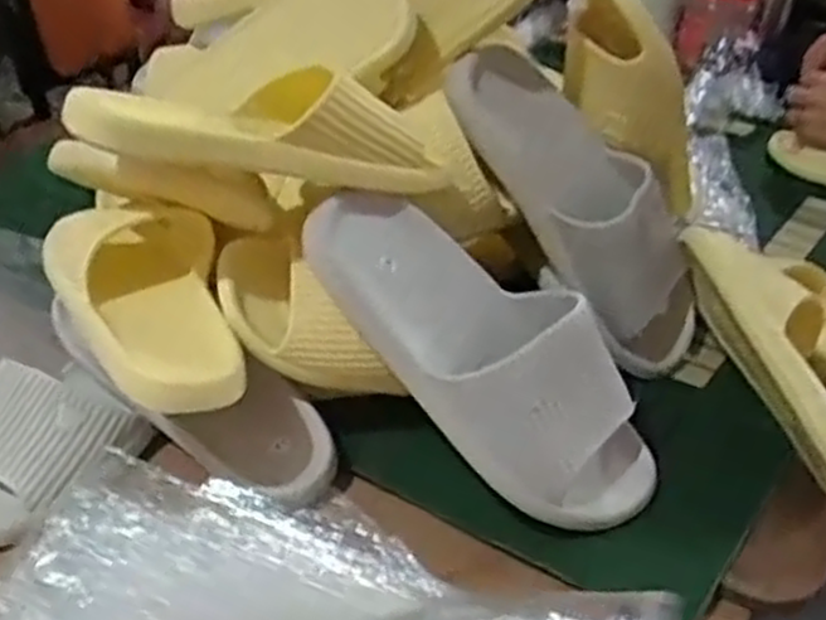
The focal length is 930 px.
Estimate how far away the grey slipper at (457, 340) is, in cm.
61.2
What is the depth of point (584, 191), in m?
0.693
